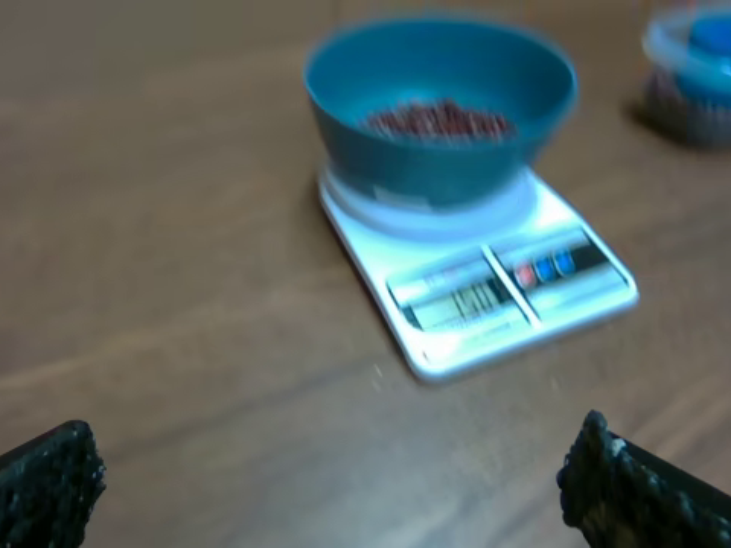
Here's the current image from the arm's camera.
scale (x, y) - (507, 289)
the surface at (220, 312) depth value - 31.3 cm
